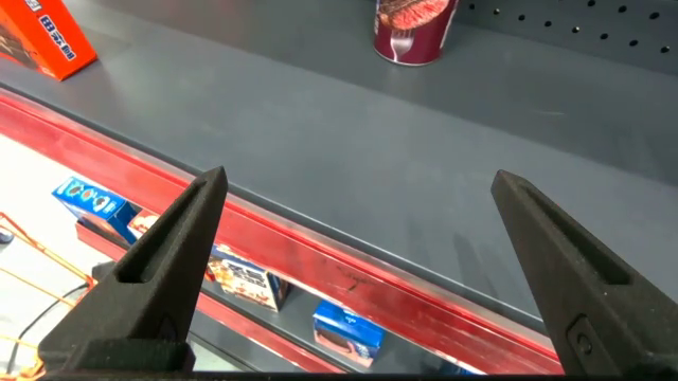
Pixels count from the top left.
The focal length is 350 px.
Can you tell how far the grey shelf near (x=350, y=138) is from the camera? 28.8 centimeters
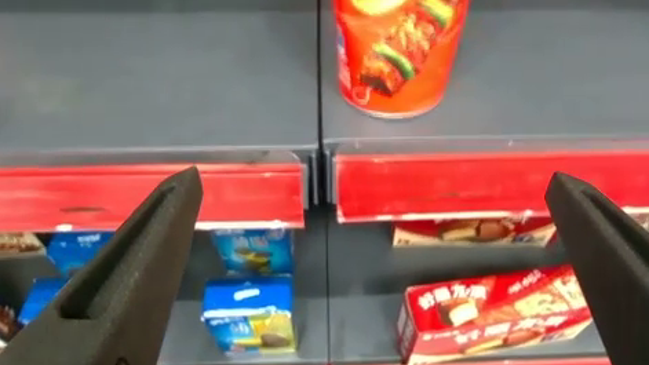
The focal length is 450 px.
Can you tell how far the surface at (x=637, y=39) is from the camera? 31.1 centimeters
